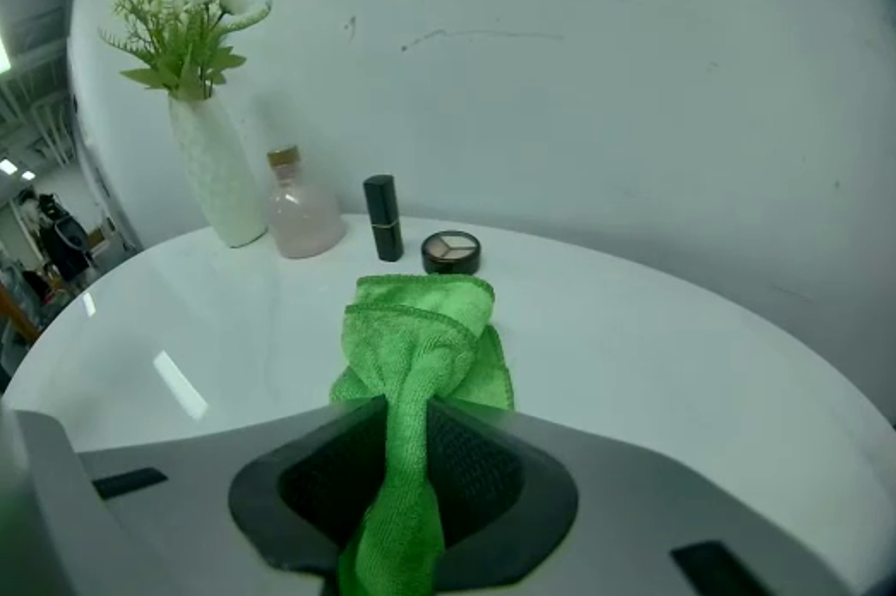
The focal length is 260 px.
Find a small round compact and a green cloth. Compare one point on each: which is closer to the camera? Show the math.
Small round compact: pixel (454, 254), depth ~ 20.2 cm
Green cloth: pixel (422, 348), depth ~ 11.7 cm
Comparison: 11.7 < 20.2
Closer to the camera: green cloth
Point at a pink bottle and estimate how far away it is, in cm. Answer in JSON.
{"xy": [305, 213], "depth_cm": 23.8}
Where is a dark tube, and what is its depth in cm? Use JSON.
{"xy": [381, 221], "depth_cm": 20.8}
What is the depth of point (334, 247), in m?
0.262
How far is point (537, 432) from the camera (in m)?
0.070
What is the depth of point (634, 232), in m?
0.196
